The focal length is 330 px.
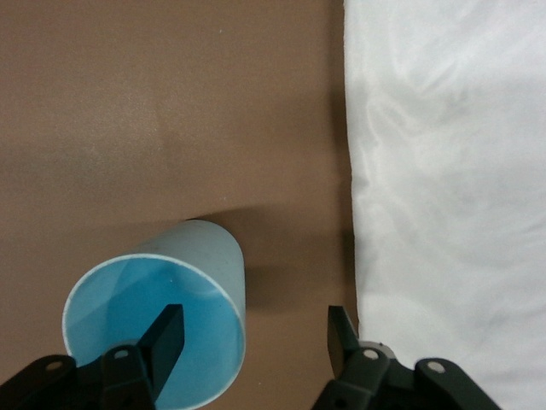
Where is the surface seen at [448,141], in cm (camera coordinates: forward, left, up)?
(18.7, -9.8, 3.8)

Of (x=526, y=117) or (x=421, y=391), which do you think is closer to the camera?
(x=421, y=391)

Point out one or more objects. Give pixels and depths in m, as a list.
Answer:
- blue cup (128,299): 0.180 m
- cloth (453,197): 0.195 m

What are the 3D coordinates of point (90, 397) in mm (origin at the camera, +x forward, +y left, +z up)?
(103, 58, -59)

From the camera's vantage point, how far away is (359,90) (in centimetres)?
18.0

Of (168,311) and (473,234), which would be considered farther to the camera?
(473,234)

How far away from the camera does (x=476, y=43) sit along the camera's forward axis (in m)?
0.17

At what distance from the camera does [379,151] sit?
18.8 centimetres

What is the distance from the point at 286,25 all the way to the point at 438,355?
0.23 meters

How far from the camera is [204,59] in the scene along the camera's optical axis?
18.6cm

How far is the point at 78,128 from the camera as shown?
0.20 metres

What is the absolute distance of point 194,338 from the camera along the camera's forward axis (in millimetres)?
188

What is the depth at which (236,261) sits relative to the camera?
17.8cm

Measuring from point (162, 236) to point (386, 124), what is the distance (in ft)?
0.44

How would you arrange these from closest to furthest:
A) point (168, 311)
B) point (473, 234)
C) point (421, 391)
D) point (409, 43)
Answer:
1. point (421, 391)
2. point (168, 311)
3. point (409, 43)
4. point (473, 234)

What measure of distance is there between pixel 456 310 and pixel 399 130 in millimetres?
123

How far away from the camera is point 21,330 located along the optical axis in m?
0.23

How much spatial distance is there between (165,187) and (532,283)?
239 mm
